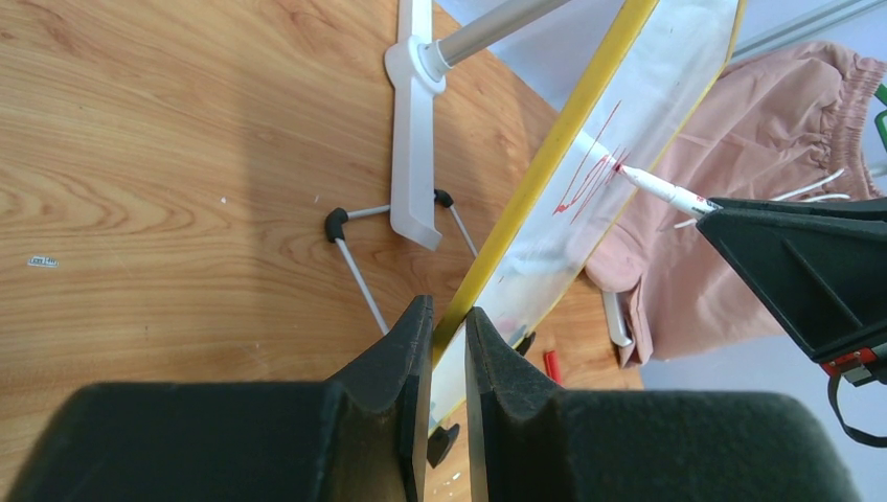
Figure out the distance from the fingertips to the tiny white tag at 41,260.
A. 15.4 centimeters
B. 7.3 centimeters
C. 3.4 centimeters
A
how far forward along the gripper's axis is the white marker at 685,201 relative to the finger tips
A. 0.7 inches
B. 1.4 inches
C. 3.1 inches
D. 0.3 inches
C
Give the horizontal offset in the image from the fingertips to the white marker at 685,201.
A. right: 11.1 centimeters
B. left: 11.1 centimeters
A
